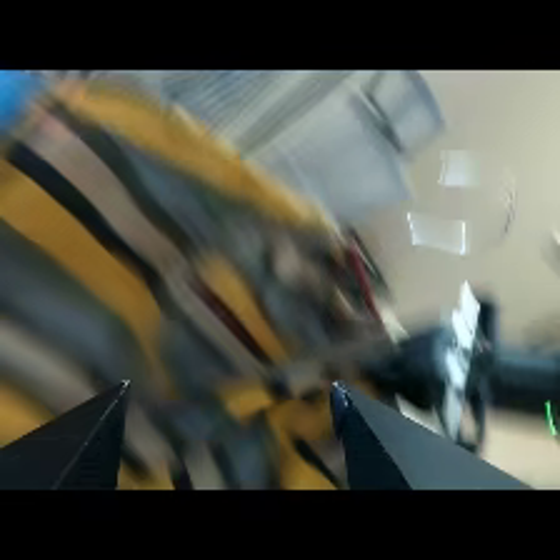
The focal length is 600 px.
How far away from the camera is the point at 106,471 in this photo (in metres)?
0.141

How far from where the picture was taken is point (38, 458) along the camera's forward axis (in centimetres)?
11.0

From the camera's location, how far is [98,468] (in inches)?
5.35

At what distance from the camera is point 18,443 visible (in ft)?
0.368

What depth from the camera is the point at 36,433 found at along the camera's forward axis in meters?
0.118

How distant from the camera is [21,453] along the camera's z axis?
108 millimetres

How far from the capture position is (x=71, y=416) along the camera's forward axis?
128 mm

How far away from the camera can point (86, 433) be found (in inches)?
5.05
